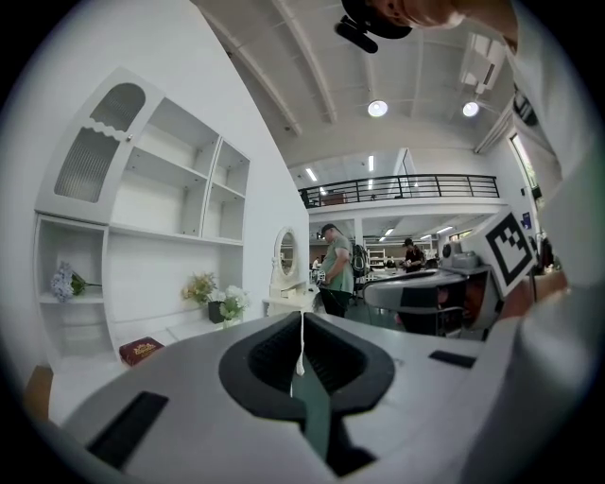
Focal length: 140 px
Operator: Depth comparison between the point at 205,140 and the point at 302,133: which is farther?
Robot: The point at 302,133
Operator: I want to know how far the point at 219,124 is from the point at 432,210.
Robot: 5.25 m
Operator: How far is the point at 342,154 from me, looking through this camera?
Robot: 4.69 m
